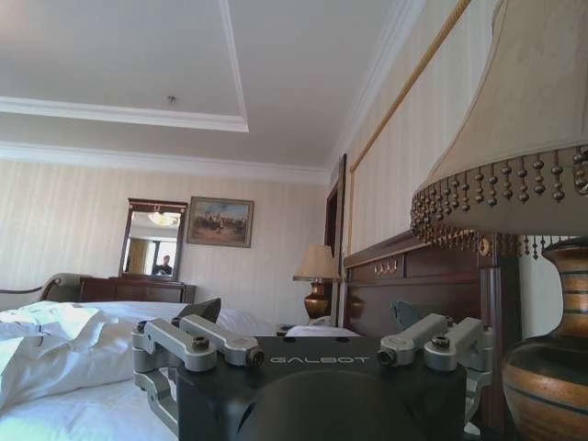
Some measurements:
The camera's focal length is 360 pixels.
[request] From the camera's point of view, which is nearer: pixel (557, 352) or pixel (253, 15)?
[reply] Pixel (557, 352).
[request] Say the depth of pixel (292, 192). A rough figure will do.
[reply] 15 feet.
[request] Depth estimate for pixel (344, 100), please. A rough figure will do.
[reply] 10 feet.
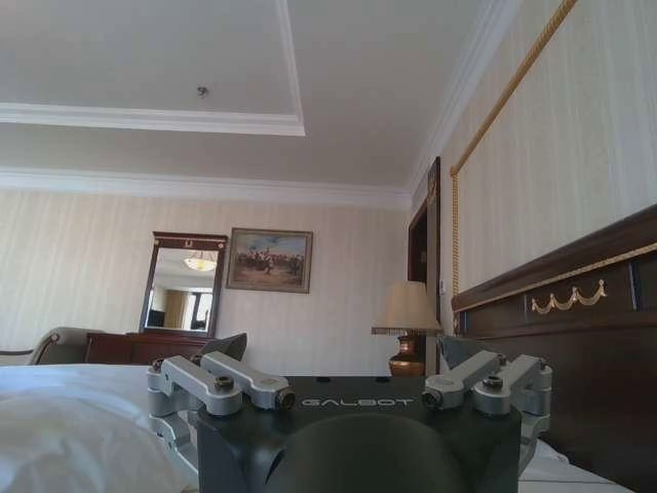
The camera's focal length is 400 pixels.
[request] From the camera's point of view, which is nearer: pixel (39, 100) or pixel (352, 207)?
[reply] Pixel (39, 100).
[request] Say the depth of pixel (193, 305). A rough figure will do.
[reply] 12 feet.
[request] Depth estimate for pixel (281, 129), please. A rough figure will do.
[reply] 10 feet.
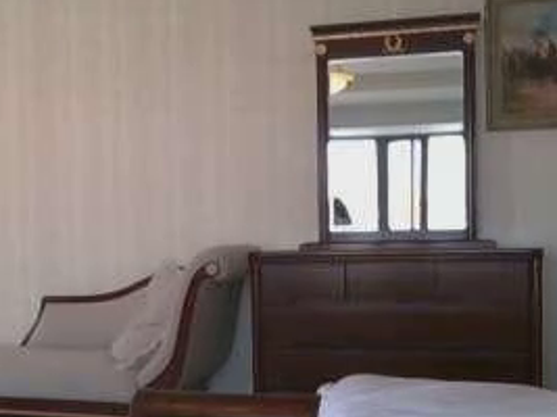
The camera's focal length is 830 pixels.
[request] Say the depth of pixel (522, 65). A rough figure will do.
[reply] 12 feet.
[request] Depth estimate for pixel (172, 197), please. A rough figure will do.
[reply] 13 feet.
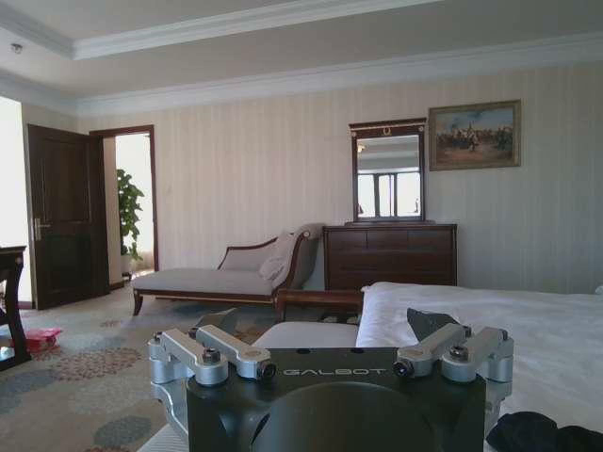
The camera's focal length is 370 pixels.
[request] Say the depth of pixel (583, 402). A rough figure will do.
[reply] 2 feet.
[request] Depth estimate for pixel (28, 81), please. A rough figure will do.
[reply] 13 feet.
